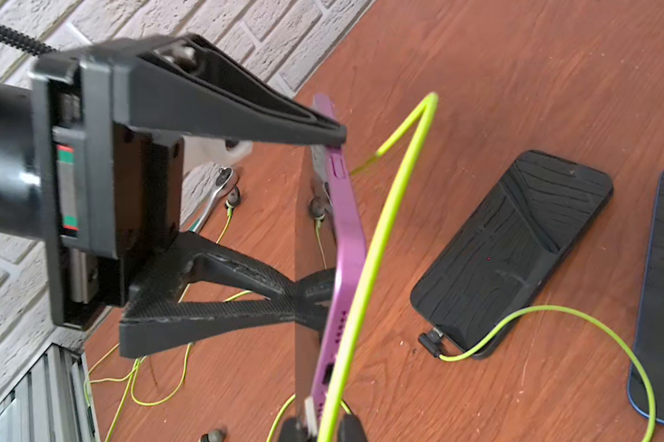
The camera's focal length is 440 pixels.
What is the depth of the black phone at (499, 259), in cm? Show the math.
True size ≈ 14.4 cm
Opposite edges: (441, 334), (575, 163)
Apparent size = √((575 - 441)² + (334 - 163)²) = 217 px
Depth = focal length × true size / apparent size = 440 × 14.4 / 217 = 29.2 cm
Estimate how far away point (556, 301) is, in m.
0.267
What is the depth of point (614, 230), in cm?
27.1
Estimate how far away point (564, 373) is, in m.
0.244
